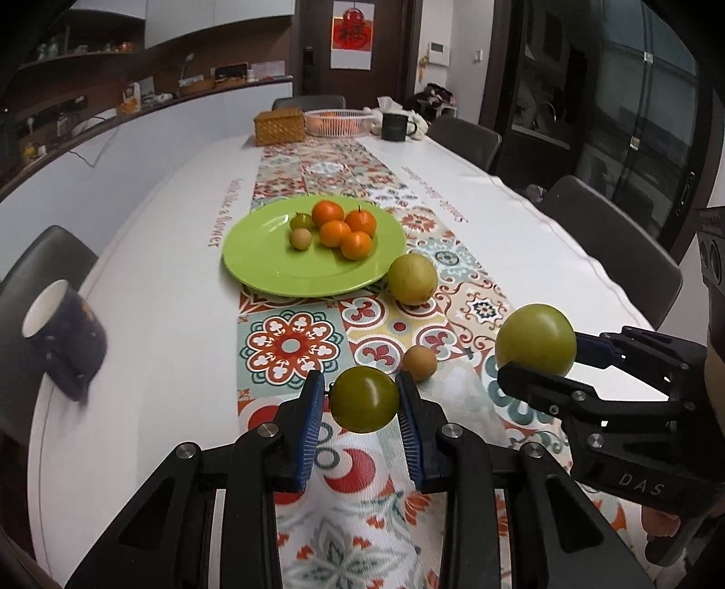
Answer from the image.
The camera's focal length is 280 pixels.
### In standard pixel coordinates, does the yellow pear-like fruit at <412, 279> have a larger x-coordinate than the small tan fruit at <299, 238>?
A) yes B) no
A

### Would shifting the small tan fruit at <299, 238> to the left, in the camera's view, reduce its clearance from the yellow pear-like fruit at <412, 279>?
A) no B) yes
A

